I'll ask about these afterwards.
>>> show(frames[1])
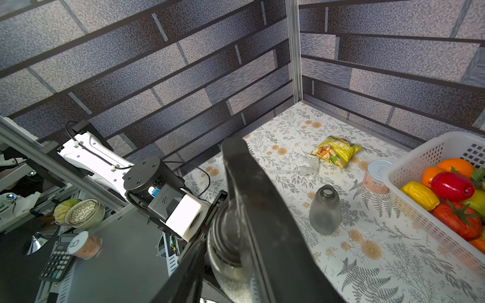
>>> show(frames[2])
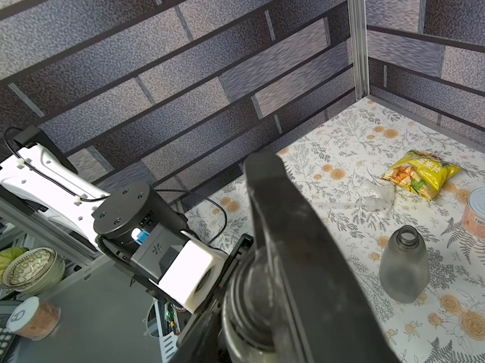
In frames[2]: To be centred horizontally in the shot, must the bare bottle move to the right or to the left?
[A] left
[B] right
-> [A] left
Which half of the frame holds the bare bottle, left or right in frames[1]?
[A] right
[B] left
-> [A] right
